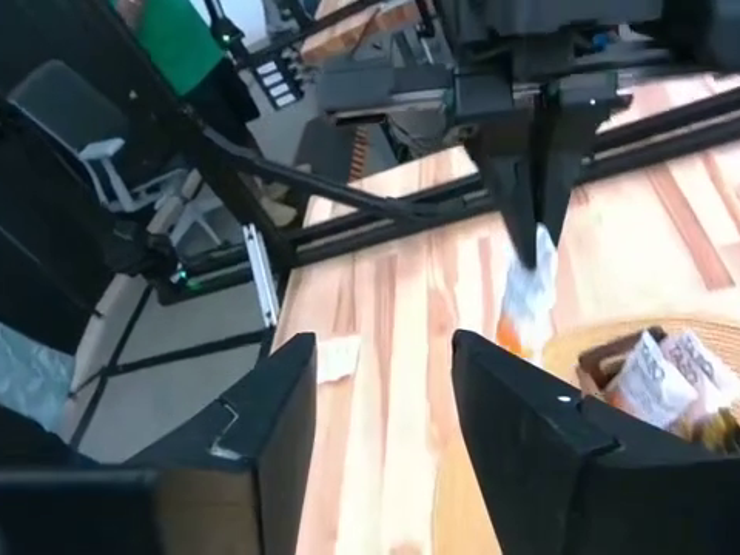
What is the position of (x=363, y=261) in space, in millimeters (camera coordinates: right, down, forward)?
(-11, -24, 750)

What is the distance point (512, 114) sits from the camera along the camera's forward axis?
20.5 cm

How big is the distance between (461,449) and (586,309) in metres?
0.197

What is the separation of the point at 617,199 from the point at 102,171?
2318 millimetres

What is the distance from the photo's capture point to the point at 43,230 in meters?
2.588

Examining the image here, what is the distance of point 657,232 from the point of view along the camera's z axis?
1.834 ft

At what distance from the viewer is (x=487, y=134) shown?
21.2 cm

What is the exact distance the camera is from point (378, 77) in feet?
0.669

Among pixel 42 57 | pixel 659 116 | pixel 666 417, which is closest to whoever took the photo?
pixel 666 417

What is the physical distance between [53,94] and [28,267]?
86.7 cm

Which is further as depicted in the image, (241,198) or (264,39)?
(264,39)

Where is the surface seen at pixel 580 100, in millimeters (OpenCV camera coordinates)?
(84, -71, 203)

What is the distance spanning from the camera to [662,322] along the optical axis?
0.489 m

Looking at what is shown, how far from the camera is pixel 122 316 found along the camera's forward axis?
274.9 cm

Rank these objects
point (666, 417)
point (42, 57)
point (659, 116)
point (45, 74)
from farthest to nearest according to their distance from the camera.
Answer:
point (42, 57) → point (45, 74) → point (659, 116) → point (666, 417)

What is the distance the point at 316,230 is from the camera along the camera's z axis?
0.817m

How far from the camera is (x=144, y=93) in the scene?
0.596 metres

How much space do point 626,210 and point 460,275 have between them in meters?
0.206

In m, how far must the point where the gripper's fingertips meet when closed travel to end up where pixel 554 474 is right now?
0.048

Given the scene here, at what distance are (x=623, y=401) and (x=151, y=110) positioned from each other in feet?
1.968

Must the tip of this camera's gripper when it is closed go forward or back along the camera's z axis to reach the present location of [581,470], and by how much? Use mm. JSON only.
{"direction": "back", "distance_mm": 49}

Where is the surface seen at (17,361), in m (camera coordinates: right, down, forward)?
(-1.572, 0.375, 2.145)

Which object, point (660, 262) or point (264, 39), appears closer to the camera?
point (660, 262)

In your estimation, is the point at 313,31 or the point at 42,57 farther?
the point at 42,57

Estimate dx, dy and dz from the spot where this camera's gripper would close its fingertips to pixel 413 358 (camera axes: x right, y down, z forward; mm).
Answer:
(45, 77, 480)

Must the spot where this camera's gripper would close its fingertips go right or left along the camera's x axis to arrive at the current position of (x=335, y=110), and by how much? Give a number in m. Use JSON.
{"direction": "left", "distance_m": 0.020}

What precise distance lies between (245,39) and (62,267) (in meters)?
1.753
